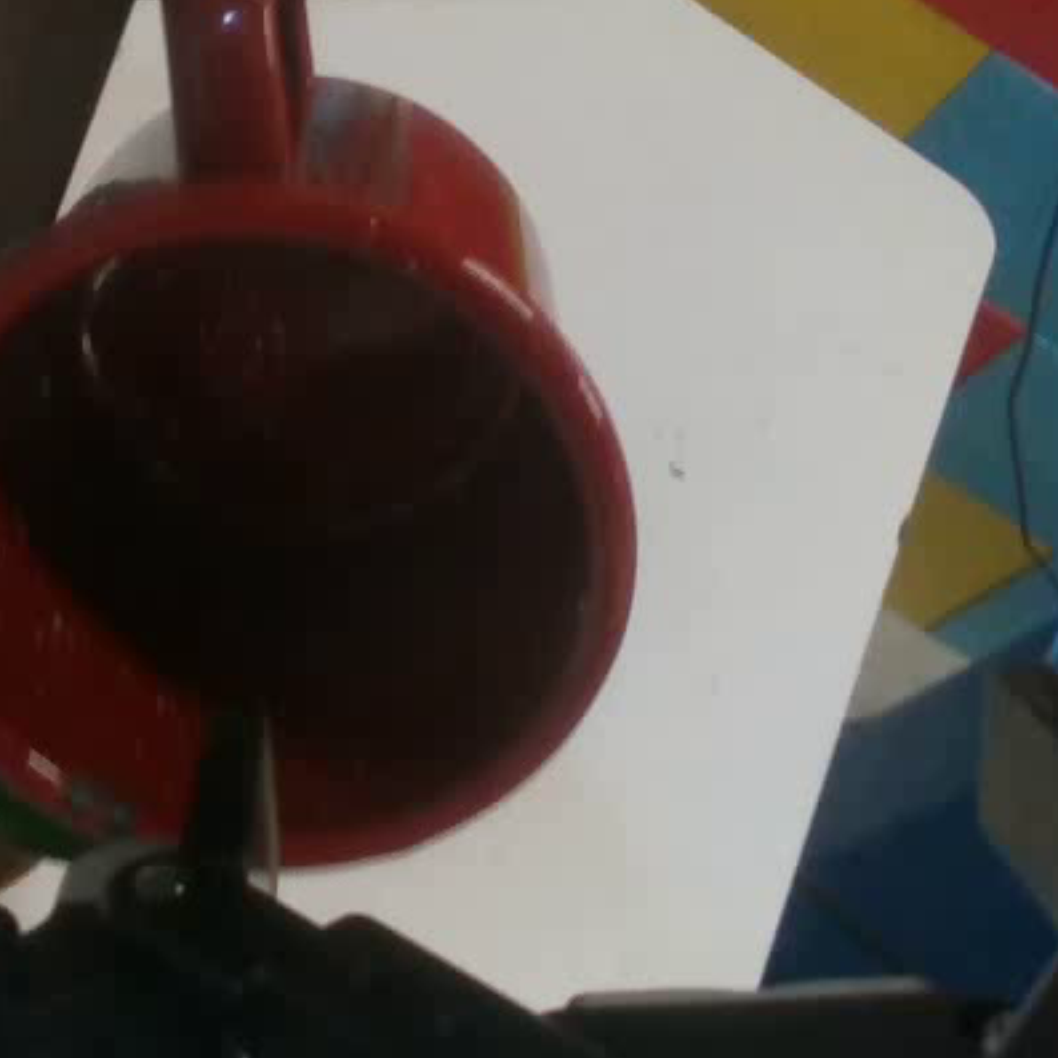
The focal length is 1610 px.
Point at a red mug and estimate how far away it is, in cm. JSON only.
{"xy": [259, 441], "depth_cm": 29.7}
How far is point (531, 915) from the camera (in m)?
0.466
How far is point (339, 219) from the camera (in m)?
0.191
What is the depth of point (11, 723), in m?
0.232
